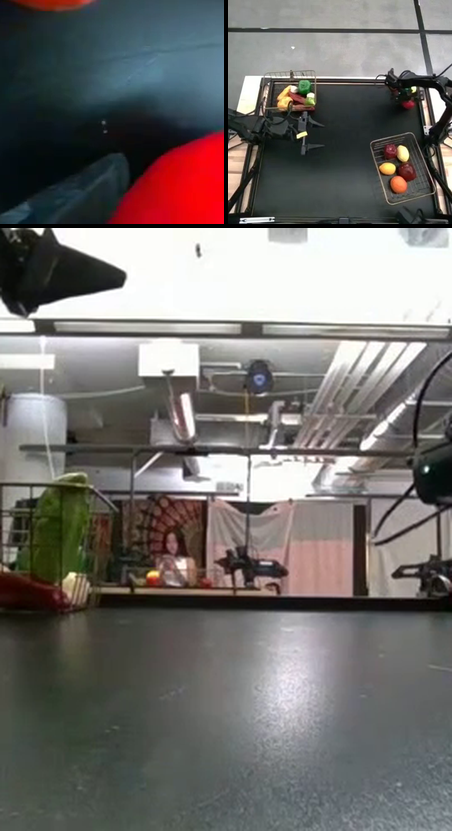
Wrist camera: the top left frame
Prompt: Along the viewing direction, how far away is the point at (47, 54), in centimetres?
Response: 10.3 centimetres

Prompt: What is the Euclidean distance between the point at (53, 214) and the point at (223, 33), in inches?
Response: 2.9 inches

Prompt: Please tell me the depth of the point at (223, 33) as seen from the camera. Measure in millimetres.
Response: 109 millimetres

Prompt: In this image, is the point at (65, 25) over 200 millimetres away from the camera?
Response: no

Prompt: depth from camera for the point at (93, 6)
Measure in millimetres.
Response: 103 millimetres

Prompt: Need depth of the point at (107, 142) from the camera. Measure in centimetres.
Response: 11.0 centimetres

